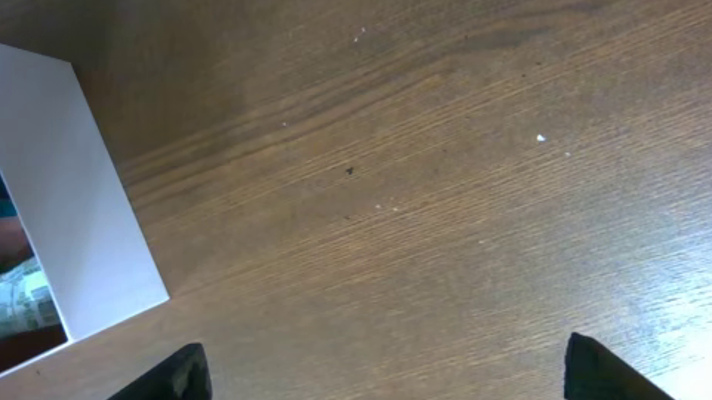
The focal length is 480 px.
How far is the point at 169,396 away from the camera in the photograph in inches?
3.13

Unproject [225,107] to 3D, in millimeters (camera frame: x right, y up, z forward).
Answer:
(-90, 65, 336)

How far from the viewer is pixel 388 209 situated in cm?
31.7

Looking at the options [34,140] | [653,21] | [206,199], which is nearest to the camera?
[653,21]

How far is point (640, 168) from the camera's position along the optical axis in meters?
0.283

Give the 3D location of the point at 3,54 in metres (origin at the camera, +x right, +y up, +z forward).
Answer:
(-0.222, 0.092, 0.305)

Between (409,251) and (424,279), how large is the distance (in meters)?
0.021

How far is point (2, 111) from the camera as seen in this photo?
28.5 centimetres

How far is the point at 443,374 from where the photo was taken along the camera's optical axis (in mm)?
316

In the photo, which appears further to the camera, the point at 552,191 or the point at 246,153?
the point at 246,153

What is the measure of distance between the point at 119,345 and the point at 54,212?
0.421 feet

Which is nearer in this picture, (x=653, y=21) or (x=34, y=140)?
(x=653, y=21)

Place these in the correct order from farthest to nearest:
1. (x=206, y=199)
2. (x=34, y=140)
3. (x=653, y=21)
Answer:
(x=206, y=199) > (x=34, y=140) > (x=653, y=21)

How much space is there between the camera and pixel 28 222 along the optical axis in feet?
0.886

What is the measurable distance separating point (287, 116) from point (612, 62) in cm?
20.7

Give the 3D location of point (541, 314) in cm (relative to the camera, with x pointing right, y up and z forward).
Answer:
(11.7, -7.2, 30.1)

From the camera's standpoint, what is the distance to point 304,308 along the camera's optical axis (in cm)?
33.4

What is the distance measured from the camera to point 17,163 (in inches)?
10.99

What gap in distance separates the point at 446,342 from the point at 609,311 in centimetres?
10.3

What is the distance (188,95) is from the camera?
34.1 centimetres

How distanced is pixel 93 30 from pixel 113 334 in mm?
226

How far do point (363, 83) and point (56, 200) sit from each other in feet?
0.666

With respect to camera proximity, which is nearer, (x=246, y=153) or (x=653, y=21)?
(x=653, y=21)
